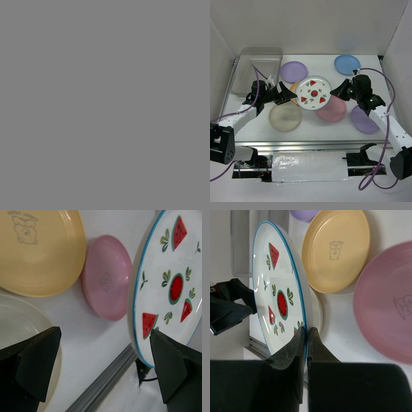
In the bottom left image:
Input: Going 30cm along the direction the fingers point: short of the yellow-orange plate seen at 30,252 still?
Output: No.
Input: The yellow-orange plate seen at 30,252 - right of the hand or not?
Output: No.
